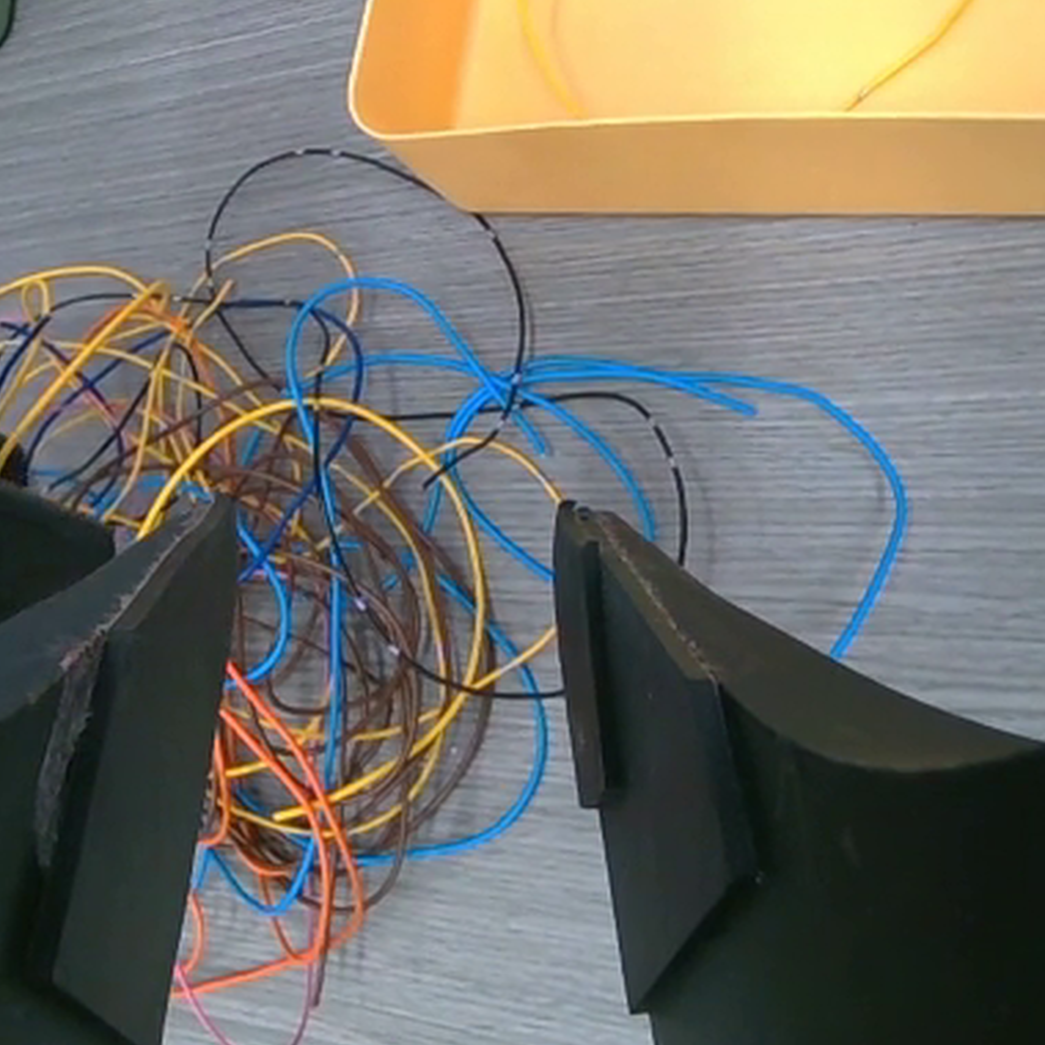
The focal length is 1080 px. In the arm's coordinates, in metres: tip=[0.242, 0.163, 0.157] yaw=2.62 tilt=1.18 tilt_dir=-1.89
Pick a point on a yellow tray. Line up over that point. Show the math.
Yellow tray: pixel (708, 78)
Spot straight below the gripper: (656, 607)
Gap right in the image ≈ 0.024 m
Gap up in the image ≈ 0.142 m
Image right, in the arm's axes = (cos(yaw), sin(yaw)) = (cos(2.62), sin(2.62)) = (-0.867, 0.498)
Image up, in the arm's axes = (-sin(yaw), cos(yaw)) = (-0.498, -0.867)
Move = gap right * image right + gap up * image up = 0.024 * (-0.867, 0.498) + 0.142 * (-0.498, -0.867) = (-0.092, -0.111) m
Target = tip + move = (0.242, 0.163) + (-0.092, -0.111) = (0.150, 0.052) m
Distance to move = sqrt((-0.092)^2 + (-0.111)^2) = 0.144 m
Lined up before moving (within 0.02 m)? 0.144 >= 0.02, so no
